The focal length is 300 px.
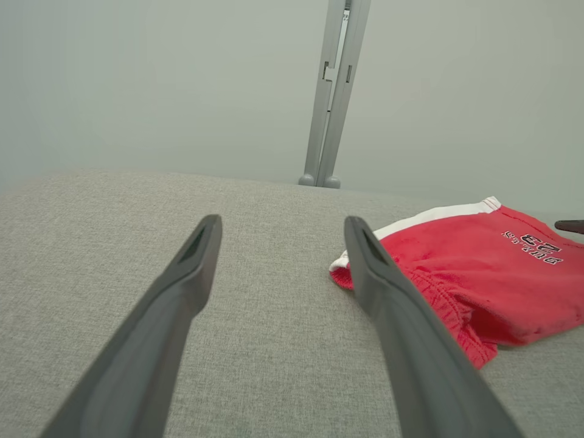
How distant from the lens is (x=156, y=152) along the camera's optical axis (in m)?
0.725

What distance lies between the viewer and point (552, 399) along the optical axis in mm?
208

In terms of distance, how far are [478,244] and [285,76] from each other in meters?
0.507

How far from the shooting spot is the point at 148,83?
629 millimetres

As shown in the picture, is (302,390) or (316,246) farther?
(316,246)

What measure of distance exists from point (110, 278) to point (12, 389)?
9.7 cm

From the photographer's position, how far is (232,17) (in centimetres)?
56.7

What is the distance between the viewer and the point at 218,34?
1.911 ft

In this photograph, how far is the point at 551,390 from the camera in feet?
0.698

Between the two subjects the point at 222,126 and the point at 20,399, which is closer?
the point at 20,399

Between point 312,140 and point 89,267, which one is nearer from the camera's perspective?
point 89,267

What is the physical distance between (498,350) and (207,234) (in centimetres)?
25.1

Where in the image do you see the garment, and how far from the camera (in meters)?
(493, 274), 0.231 meters

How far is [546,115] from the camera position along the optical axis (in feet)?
2.267

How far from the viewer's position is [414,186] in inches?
31.22

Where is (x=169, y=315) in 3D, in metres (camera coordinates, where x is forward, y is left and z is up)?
(0.065, 0.027, -0.022)

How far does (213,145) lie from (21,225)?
0.475 meters

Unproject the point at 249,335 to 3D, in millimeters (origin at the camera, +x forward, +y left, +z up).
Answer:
(219, 31, -86)

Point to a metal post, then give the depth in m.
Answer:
[340, 92], 0.654 m
